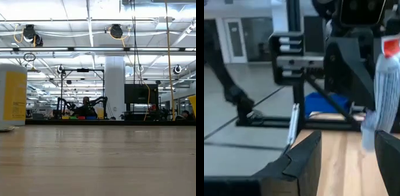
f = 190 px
| fingertips to the tube at (387, 87) | right 28mm; up 23mm; forward 27mm |
